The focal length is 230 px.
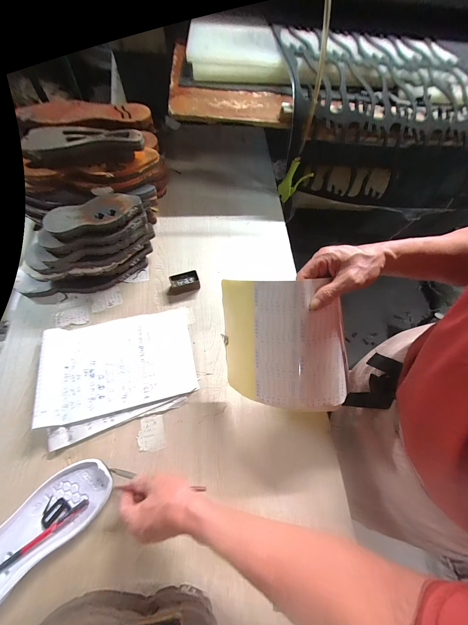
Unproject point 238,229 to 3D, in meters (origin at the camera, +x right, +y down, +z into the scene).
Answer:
(0.012, -0.244, 0.674)

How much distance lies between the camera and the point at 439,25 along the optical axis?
606mm

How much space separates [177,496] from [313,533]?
0.17m

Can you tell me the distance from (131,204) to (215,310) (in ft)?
0.93

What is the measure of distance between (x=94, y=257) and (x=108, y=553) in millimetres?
527

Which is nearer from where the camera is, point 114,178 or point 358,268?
point 358,268

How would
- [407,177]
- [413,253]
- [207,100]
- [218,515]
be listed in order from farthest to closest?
[407,177] → [207,100] → [413,253] → [218,515]

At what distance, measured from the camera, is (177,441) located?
1.445ft

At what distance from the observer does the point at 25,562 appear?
34.7 centimetres

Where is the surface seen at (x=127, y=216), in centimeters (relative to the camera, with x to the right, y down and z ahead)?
(-21.5, -19.3, 46.4)

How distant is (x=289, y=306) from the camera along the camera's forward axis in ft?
1.09

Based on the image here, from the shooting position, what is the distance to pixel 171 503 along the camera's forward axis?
300 mm

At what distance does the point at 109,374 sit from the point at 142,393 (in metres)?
0.08

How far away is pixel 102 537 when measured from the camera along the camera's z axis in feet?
1.24

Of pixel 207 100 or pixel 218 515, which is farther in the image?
pixel 207 100

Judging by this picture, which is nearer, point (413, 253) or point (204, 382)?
point (413, 253)

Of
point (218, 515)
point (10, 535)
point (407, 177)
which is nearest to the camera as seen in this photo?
point (218, 515)

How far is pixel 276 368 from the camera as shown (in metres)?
0.36

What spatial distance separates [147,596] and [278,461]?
0.28 metres

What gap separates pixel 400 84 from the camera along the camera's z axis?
2.019ft

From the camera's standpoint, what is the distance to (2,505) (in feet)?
1.28

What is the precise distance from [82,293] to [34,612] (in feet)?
1.77

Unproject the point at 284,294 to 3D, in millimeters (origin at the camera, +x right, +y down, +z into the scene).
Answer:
(73, -27, 332)
